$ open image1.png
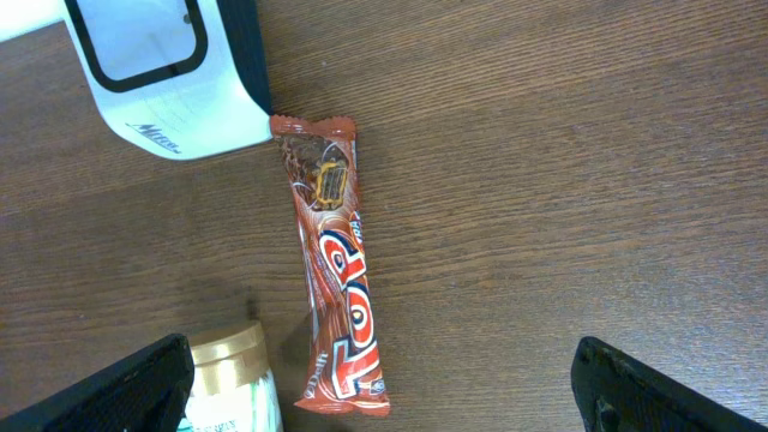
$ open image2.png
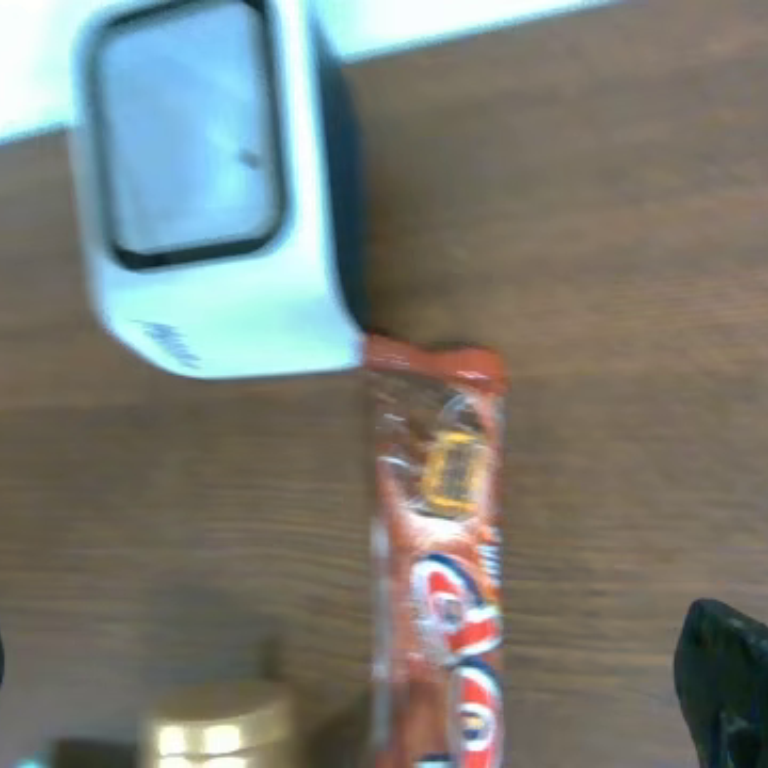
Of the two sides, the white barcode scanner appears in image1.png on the left.
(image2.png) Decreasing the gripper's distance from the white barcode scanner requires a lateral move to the left.
